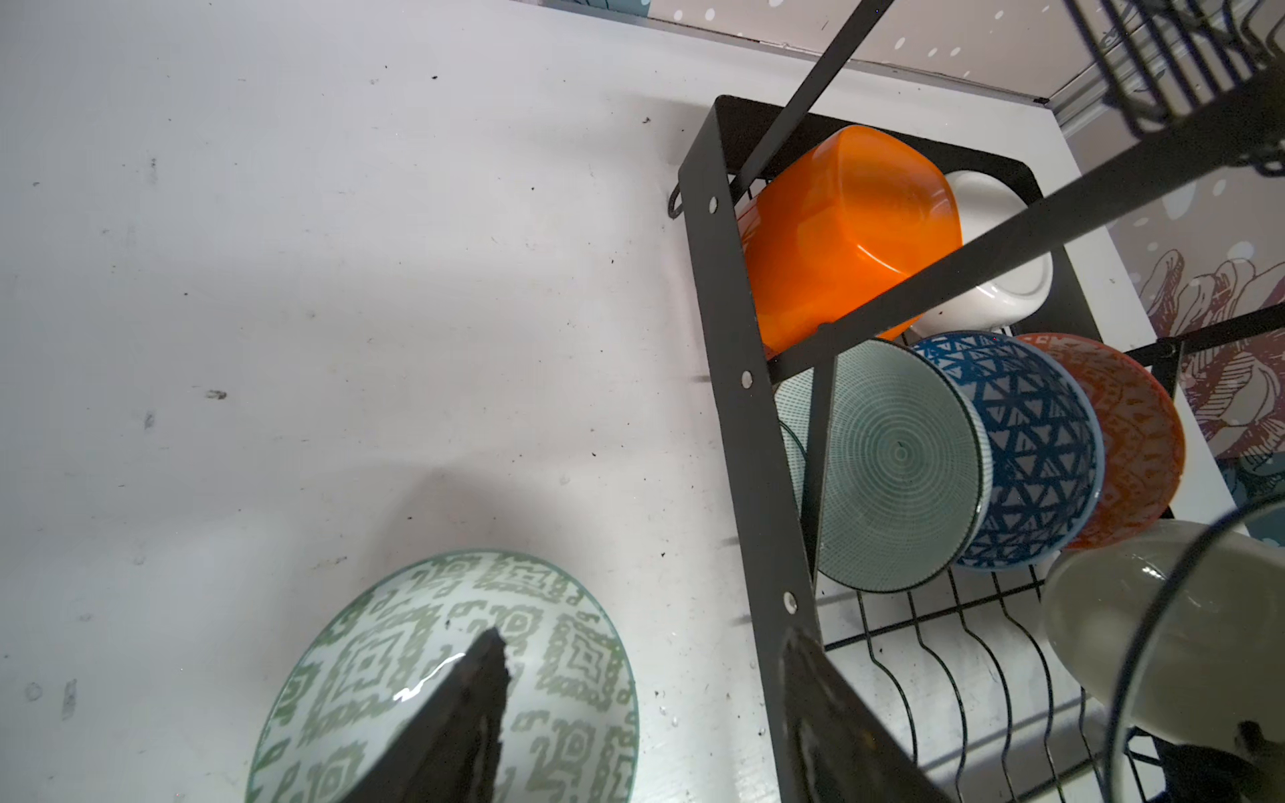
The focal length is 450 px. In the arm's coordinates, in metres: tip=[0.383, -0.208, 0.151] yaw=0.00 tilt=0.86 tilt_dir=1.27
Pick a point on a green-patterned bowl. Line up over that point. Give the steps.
Green-patterned bowl: pixel (391, 646)
Where the gripper would land: (557, 611)
Offset right in the picture: about -0.061 m
Offset up in the picture: about -0.011 m
Picture right, in the arm's axes = (cos(yaw), sin(yaw)) = (cos(0.00), sin(0.00)) = (1.000, 0.000)
Picture up, in the arm's axes = (-sin(yaw), cos(yaw)) = (0.000, 1.000)
Move = offset right * picture right + offset up * picture up = -0.061 * (1.000, 0.000) + (-0.011) * (0.000, 1.000) = (-0.061, -0.011) m
Goal = tip + move = (0.383, -0.208) + (-0.061, -0.011) = (0.322, -0.219) m
Length of the move = sqrt((-0.061)^2 + (-0.011)^2) = 0.062 m
Lined up to begin with (within 0.02 m)? 0.062 >= 0.02, so no
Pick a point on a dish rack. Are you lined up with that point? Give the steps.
Dish rack: pixel (731, 313)
Where the gripper would land: (557, 611)
Offset right in the picture: about 0.080 m
Offset up in the picture: about 0.131 m
Picture right, in the arm's axes = (cos(yaw), sin(yaw)) = (cos(0.00), sin(0.00)) = (1.000, 0.000)
Picture up, in the arm's axes = (-sin(yaw), cos(yaw)) = (0.000, 1.000)
Move = offset right * picture right + offset up * picture up = 0.080 * (1.000, 0.000) + 0.131 * (0.000, 1.000) = (0.080, 0.131) m
Goal = tip + move = (0.383, -0.208) + (0.080, 0.131) = (0.463, -0.077) m
Length of the move = sqrt(0.080^2 + 0.131^2) = 0.153 m
Lined up (within 0.02 m)? 0.153 >= 0.02, so no
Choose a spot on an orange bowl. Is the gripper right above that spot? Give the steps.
Orange bowl: pixel (847, 228)
Where the gripper would land: (557, 611)
Offset right in the picture: about 0.115 m
Offset up in the picture: about 0.153 m
Picture right, in the arm's axes = (cos(yaw), sin(yaw)) = (cos(0.00), sin(0.00)) = (1.000, 0.000)
Picture up, in the arm's axes = (-sin(yaw), cos(yaw)) = (0.000, 1.000)
Move = offset right * picture right + offset up * picture up = 0.115 * (1.000, 0.000) + 0.153 * (0.000, 1.000) = (0.115, 0.153) m
Goal = tip + move = (0.383, -0.208) + (0.115, 0.153) = (0.498, -0.055) m
Length of the move = sqrt(0.115^2 + 0.153^2) = 0.191 m
Lined up (within 0.02 m)? 0.191 >= 0.02, so no
